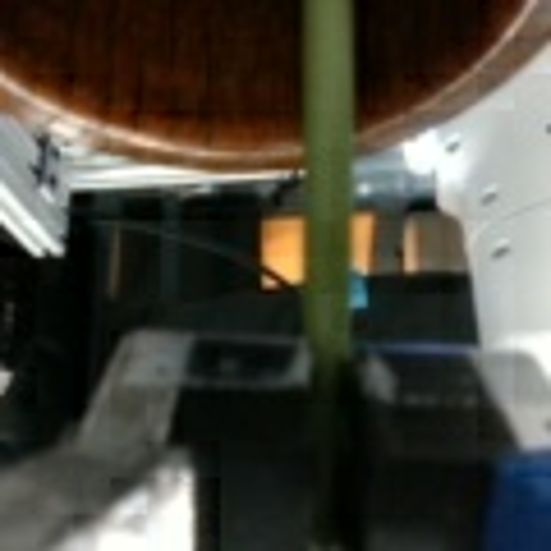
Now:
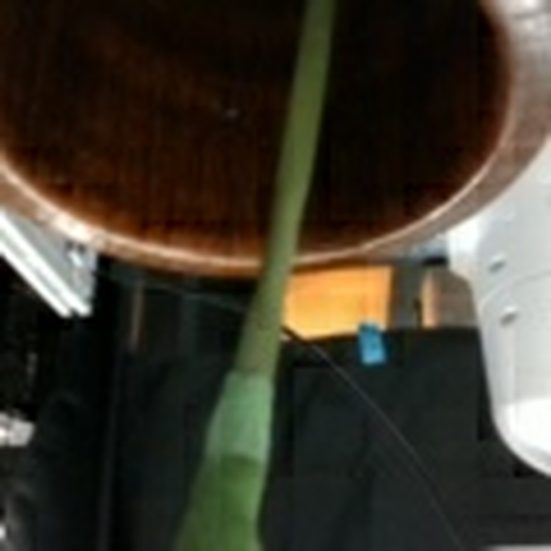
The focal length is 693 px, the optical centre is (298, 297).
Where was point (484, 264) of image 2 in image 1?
[475, 196]
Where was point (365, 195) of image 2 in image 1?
[368, 71]
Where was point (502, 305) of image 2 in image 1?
[495, 238]
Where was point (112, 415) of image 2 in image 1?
[92, 362]
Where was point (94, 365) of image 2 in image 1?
[72, 311]
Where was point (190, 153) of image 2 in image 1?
[160, 25]
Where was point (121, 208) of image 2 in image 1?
[78, 84]
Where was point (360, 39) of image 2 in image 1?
out of view
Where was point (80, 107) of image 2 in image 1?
out of view
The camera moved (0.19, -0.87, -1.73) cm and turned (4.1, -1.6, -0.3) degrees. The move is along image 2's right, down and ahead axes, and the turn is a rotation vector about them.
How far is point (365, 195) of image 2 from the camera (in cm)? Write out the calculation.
Same point in image 1: (368, 71)
Lens distortion: small
Without the rotation = (368, 71) rotated by (-4.1, 1.6, 0.3) degrees = (387, 124)
Shift in y = 124 - 195 = -71 px
Pixels from centre = 124 - 297 = -173 px
Depth = (focal length * move down - pixels from centre * move ahead) / shift = (693 * (-0.87) - (-173) * (-1.73)) / (-71) = (-602.91 - 299.29) / (-71) = -902.2 / (-71) = 12.7 cm
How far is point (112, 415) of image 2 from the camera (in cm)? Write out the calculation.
Same point in image 1: (92, 362)
Lens distortion: small
Without the rotation = (92, 362) rotated by (-4.1, 1.6, 0.3) degrees = (111, 411)
Shift in y = 411 - 415 = -4 px, too small to triangulate
Estimated depth ~ 116.8 cm
